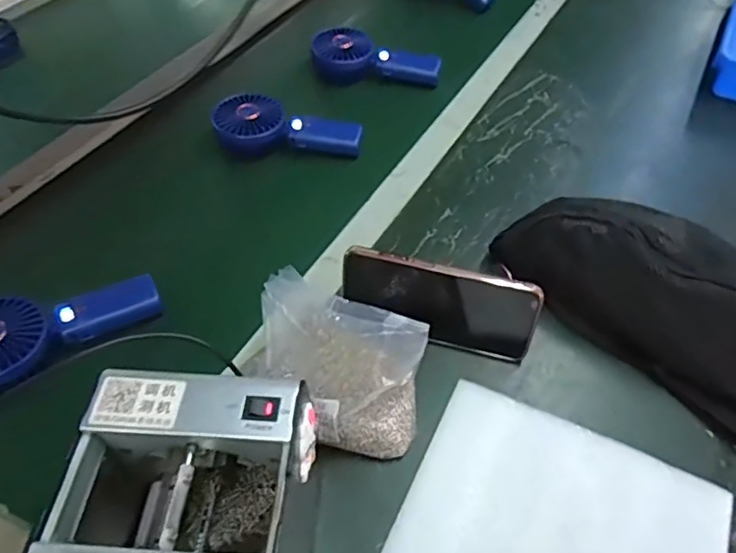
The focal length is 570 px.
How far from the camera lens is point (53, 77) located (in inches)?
36.58

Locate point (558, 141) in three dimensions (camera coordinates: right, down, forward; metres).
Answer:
(0.234, -0.166, 0.690)

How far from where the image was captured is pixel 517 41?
32.92 inches

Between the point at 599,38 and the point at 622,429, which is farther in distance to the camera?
the point at 599,38

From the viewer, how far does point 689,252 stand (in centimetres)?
50.6

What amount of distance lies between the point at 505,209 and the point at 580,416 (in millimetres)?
242

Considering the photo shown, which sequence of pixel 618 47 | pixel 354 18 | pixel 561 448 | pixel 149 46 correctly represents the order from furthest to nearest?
pixel 149 46 → pixel 354 18 → pixel 618 47 → pixel 561 448

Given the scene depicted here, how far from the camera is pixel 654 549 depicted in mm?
405

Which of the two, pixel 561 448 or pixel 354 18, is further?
pixel 354 18

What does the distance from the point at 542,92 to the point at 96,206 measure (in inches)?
26.02

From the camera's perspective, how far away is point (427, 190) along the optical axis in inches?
25.40

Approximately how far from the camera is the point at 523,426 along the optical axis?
45.0cm

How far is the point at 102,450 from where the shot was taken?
34.3cm

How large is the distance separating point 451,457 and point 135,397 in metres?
0.23

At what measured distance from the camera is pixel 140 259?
91.7cm

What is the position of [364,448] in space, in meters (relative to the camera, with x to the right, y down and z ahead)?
(-0.002, 0.135, 0.450)

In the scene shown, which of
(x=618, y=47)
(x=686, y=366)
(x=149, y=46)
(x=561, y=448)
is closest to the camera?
(x=561, y=448)

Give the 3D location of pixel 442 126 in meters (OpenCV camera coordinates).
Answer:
(0.094, -0.189, 0.715)

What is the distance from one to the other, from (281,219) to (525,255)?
32.4cm

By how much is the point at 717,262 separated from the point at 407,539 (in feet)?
1.18

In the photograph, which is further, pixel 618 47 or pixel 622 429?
pixel 618 47

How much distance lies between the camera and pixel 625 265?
489 mm

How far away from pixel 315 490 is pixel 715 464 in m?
0.32
